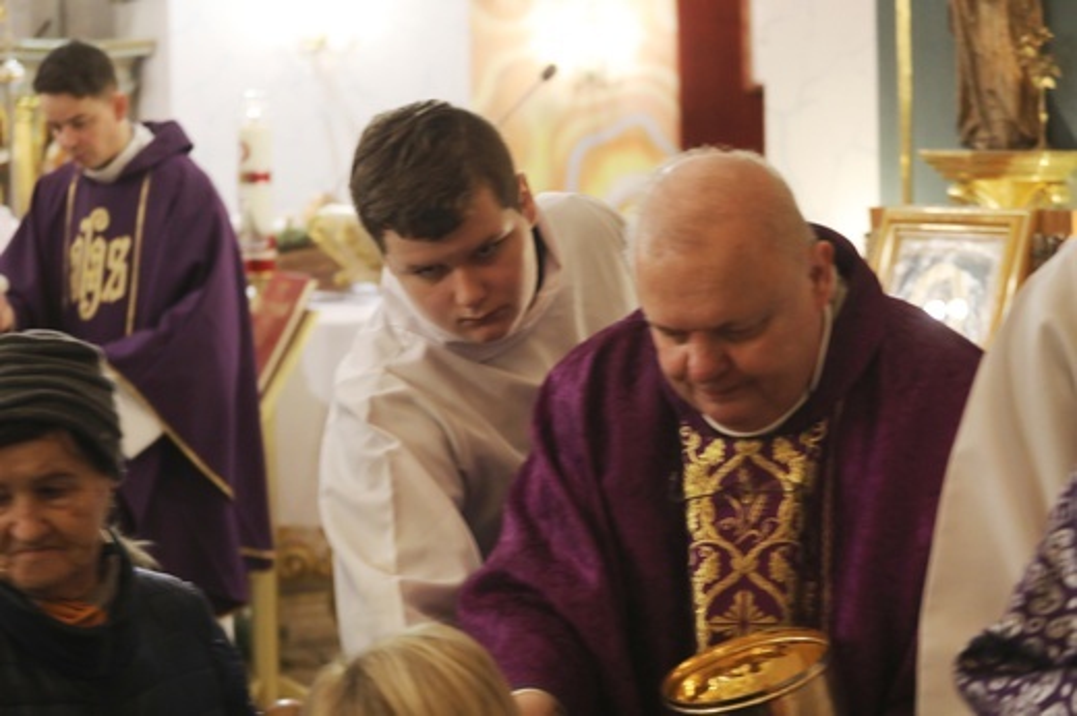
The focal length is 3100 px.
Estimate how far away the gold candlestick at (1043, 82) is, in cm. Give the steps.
Edges: (1022, 35), (1046, 147)
Actual span ~ 32.8 cm
Span in the image = sqrt((1046 - 1022)**2 + (147 - 35)**2) = 115 px
Depth = focal length * actual span / span in the image = 3100 * 32.8 / 115 = 884.2 cm
